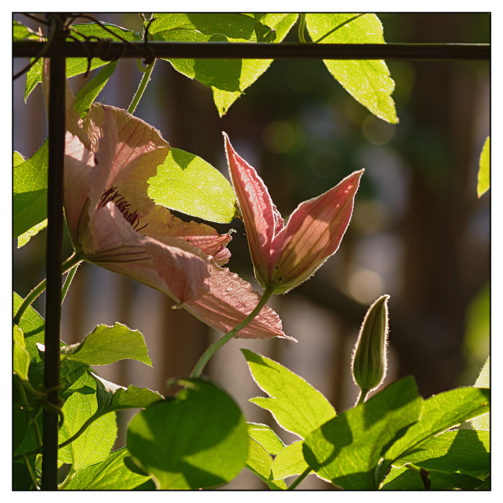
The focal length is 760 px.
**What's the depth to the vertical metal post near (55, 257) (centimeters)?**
34.5 cm

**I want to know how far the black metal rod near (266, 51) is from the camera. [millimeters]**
346 mm

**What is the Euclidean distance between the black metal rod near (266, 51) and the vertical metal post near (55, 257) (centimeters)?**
13.4 cm

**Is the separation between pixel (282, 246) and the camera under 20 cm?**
no

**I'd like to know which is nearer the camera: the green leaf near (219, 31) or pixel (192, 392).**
pixel (192, 392)

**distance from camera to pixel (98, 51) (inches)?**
13.7 in

